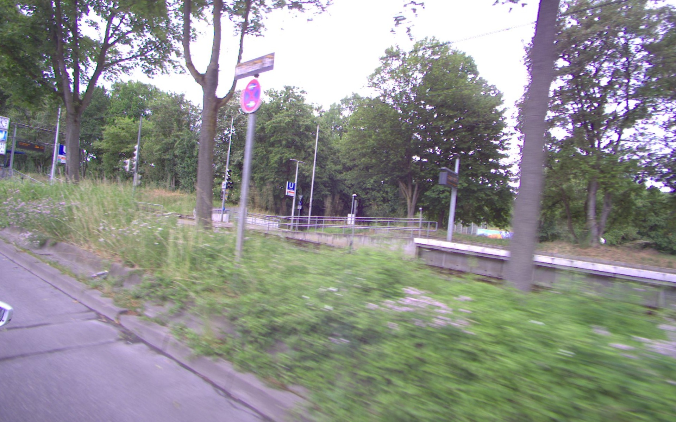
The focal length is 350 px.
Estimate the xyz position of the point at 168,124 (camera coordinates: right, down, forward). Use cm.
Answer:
(-1741, -941, 3526)

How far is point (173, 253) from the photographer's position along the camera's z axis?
4694 millimetres

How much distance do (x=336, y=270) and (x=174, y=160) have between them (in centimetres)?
3492

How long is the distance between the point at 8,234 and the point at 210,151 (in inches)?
195

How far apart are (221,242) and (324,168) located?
86.1 ft

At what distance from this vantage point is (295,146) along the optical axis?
30874 mm

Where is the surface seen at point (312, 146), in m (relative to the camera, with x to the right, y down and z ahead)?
(-2.30, -6.14, 29.81)

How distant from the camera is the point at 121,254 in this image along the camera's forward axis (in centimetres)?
508

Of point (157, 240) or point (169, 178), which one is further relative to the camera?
point (169, 178)

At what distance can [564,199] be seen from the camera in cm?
2018

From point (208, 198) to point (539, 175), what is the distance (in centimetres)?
625

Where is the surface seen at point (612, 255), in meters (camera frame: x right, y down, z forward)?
(11.43, 1.41, 14.58)

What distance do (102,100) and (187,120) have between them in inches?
896

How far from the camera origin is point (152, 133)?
3921 centimetres

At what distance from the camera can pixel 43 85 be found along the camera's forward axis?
35.7ft

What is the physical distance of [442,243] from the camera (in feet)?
49.7

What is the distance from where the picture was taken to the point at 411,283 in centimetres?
450

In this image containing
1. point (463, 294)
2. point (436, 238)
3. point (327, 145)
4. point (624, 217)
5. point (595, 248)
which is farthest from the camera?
point (327, 145)

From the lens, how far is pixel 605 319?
3.32 metres

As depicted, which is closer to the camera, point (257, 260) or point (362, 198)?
point (257, 260)

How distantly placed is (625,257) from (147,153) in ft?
139

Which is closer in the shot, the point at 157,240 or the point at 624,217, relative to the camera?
the point at 157,240

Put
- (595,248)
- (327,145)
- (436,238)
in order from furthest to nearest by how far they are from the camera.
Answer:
(327,145) → (436,238) → (595,248)
